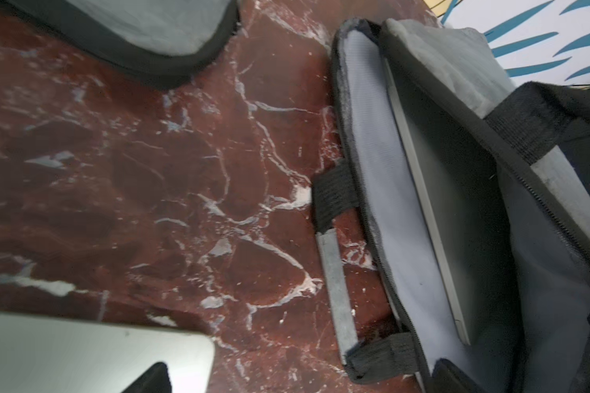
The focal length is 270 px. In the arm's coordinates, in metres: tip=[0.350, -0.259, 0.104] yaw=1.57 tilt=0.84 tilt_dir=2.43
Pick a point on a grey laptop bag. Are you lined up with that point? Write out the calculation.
Grey laptop bag: pixel (576, 245)
Going straight down, the gripper lands at: (217, 323)
Gap right in the image ≈ 0.168 m
Gap up in the image ≈ 0.045 m
Image right, in the arm's axes = (cos(yaw), sin(yaw)) = (cos(1.57), sin(1.57)) = (0.001, 1.000)
Image up, in the arm's axes = (-sin(yaw), cos(yaw)) = (-1.000, 0.001)
Move = gap right × image right + gap up × image up = 0.168 × (0.001, 1.000) + 0.045 × (-1.000, 0.001) = (-0.045, 0.168) m
New position = tip + move = (0.350, -0.259) + (-0.045, 0.168) = (0.305, -0.091) m
Distance to move = √((-0.045)² + 0.168²) = 0.174 m
Lined up (within 0.02 m)? 0.174 ≥ 0.02, so no
